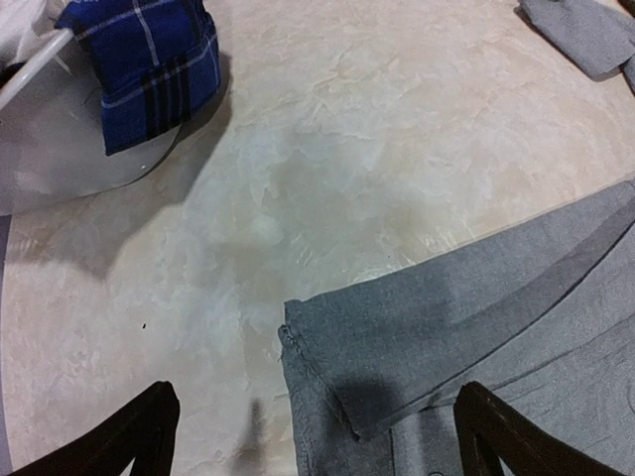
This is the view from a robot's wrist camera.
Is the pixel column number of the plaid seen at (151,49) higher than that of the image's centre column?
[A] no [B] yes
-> [A]
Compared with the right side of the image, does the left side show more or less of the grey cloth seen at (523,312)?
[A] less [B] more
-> [A]
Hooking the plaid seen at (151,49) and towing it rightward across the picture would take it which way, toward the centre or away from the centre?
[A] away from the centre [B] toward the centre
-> [B]
